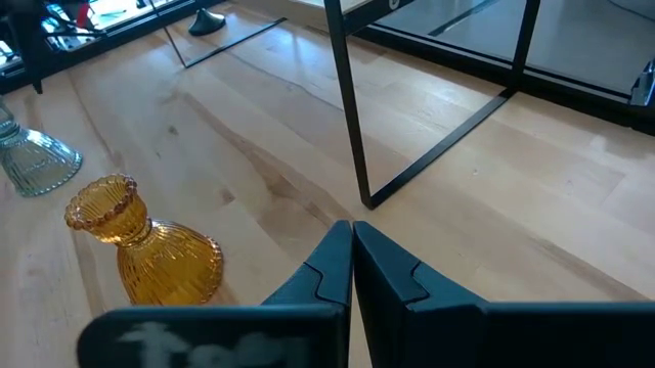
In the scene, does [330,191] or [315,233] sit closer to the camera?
[315,233]

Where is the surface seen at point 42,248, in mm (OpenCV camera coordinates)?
(-252, 58, 292)

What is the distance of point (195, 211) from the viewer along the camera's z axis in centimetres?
29.2

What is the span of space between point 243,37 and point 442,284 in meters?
0.568

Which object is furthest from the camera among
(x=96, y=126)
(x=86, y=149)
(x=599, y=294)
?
(x=96, y=126)

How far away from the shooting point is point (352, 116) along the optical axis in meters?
0.198

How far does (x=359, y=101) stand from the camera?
14.31 inches

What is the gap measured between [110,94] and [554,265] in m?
0.568

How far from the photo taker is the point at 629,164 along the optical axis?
24.8cm

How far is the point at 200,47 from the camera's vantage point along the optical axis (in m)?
0.549

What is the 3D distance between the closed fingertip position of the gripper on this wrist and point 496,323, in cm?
7.4

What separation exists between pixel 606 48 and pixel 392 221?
29.2cm

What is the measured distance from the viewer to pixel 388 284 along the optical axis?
0.229 ft

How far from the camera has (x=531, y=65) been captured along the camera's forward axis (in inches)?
12.65

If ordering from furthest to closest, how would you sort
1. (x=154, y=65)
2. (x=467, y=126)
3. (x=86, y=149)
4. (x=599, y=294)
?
1. (x=154, y=65)
2. (x=86, y=149)
3. (x=467, y=126)
4. (x=599, y=294)

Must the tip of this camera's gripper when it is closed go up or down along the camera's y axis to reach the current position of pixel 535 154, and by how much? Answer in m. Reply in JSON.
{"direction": "up", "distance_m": 0.042}

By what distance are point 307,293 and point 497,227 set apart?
0.690 feet

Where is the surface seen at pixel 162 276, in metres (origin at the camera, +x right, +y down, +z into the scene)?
(-0.107, 0.061, 0.216)

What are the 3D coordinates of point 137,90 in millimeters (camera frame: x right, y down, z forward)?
(-272, -134, 477)

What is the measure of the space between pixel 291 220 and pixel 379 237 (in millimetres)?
181

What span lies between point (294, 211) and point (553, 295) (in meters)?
0.184

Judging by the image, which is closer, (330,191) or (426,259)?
(426,259)

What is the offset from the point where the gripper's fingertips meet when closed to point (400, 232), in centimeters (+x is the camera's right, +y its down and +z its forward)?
(4.4, 1.7, 13.3)

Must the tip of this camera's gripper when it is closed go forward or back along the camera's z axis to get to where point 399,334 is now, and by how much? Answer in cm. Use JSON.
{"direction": "back", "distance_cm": 4.4}

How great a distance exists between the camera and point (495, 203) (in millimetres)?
245

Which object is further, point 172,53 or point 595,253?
point 172,53

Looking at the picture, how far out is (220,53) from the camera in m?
0.515
